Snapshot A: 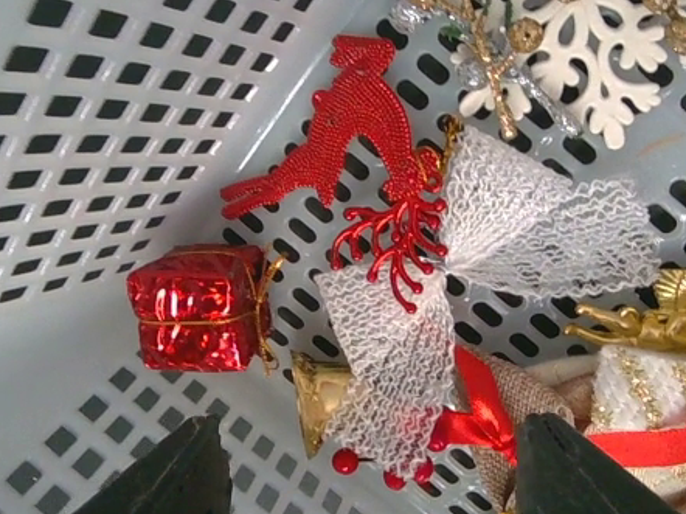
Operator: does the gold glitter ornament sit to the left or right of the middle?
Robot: right
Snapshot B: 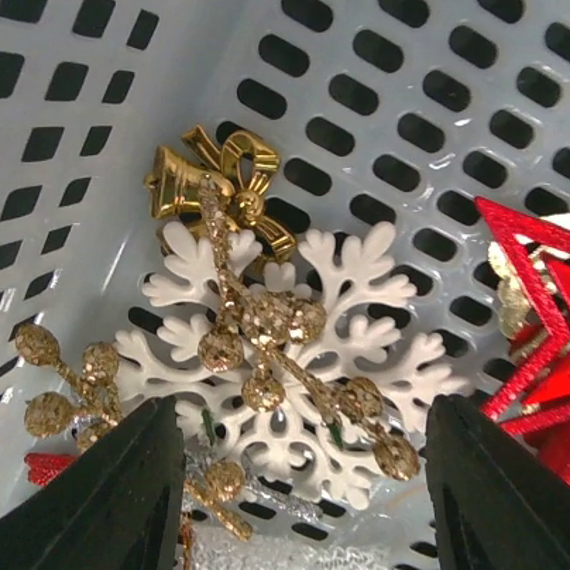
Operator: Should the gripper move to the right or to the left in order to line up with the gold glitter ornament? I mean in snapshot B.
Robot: left
